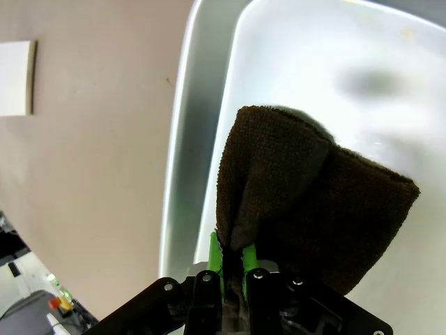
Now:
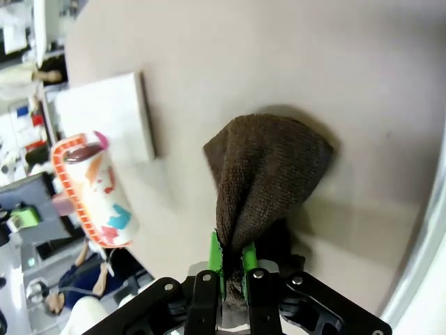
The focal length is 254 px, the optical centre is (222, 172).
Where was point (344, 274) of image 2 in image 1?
[144, 204]
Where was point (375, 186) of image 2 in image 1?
[158, 120]
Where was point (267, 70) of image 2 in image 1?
[108, 38]
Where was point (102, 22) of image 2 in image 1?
out of view
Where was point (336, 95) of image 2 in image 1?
[141, 54]
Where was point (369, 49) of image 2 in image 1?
[166, 21]
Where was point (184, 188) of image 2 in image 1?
[47, 139]
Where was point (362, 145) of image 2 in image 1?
[151, 88]
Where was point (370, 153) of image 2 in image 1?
[156, 94]
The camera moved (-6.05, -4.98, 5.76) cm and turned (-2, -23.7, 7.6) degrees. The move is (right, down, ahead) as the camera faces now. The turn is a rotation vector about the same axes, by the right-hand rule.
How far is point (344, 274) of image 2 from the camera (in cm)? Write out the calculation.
Match in image 1: (144, 204)
Lens distortion: too large to triangulate
Depth ≈ 15.6 cm
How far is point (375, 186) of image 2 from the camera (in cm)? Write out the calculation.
Match in image 1: (158, 120)
Lens distortion: too large to triangulate
Depth ≈ 12.3 cm
